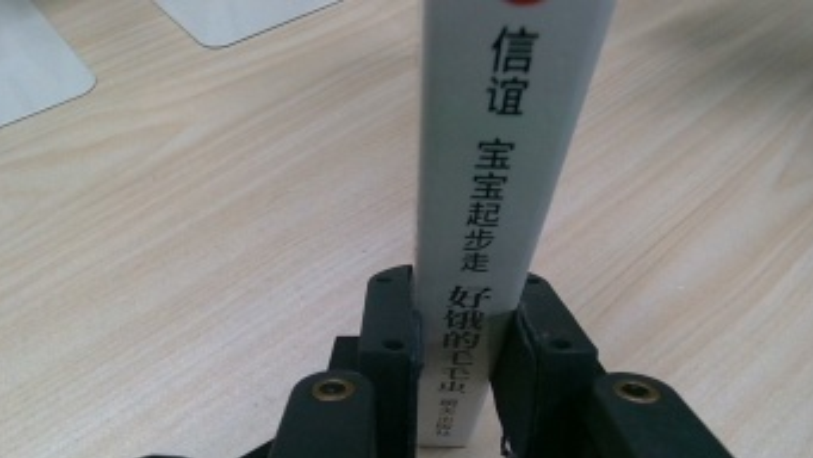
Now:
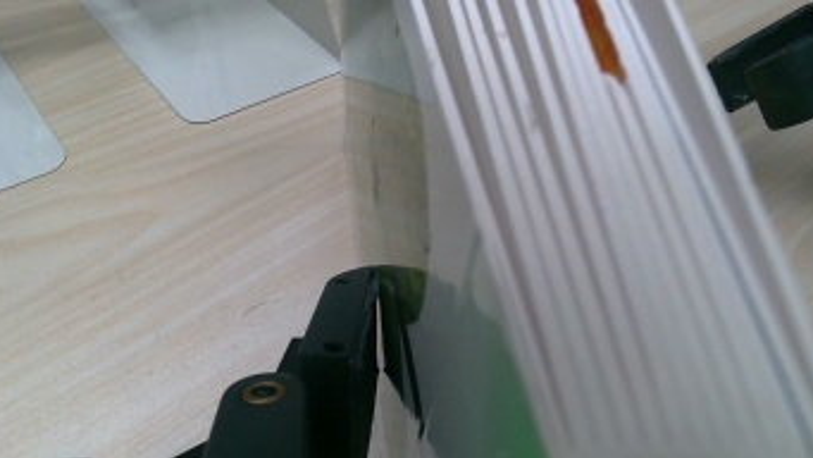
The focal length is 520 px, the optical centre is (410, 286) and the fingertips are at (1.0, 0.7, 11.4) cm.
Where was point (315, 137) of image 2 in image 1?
[329, 53]
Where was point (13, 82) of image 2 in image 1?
[42, 22]
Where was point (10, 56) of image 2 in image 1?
[39, 2]
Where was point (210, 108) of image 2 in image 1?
[227, 34]
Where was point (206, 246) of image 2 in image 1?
[231, 148]
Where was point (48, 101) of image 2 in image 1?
[76, 37]
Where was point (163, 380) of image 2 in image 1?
[198, 258]
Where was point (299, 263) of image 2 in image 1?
[318, 159]
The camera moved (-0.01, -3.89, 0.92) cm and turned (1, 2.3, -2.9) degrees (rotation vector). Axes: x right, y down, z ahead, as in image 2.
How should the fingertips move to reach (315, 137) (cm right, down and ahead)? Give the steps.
Match in image 1: (329, 53)
Lens distortion: small
Corrected for the turn = (329, 53) rotated by (-1, -2.3, 2.9) degrees = (320, 58)
Shift in y = 58 − 137 = -79 px
Pixels from centre = 58 − 286 = -228 px
Depth = (focal length × move down − pixels from centre × move ahead) ÷ shift = (520 × (-3.89) − (-228) × 0.92) ÷ (-79) = (-2022.8 − (-209.76)) ÷ (-79) = -1813.04 ÷ (-79) = 22.9 cm
Right of the camera = (x − centre x) × depth ÷ focal length = (315 − 410) × 22.9 ÷ 520 = -4.2 cm
Down from the camera = (y − centre y) × depth ÷ focal length = (137 − 286) × 22.9 ÷ 520 = -6.6 cm
From the fingertips = (right, down, depth) − fingertips = (-4.2, -6.6, 22.9) − (1.0, 0.7, 11.4) = (-5.2, -7.3, 11.5) cm
Between the fingers? no
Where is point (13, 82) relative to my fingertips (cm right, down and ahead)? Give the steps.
Match in image 1: (42, 22)
Lens distortion: small
Corrected for the turn = (42, 22) rotated by (-1, -2.3, 2.9) degrees = (27, 7)
Shift in y = 7 − 82 = -75 px
Pixels from centre = 7 − 286 = -279 px
Depth = (focal length × move down − pixels from centre × move ahead) ÷ shift = (520 × (-3.89) − (-279) × 0.92) ÷ (-75) = (-2022.8 − (-256.68)) ÷ (-75) = -1766.12 ÷ (-75) = 23.5 cm
Right of the camera ≈ -18.2 cm
Down from the camera ≈ -9.4 cm
From the fingertips = (right, down, depth) − fingertips = (-18.2, -9.4, 23.5) − (1.0, 0.7, 11.4) = (-19.2, -10.1, 12.1) cm
Between the fingers? no
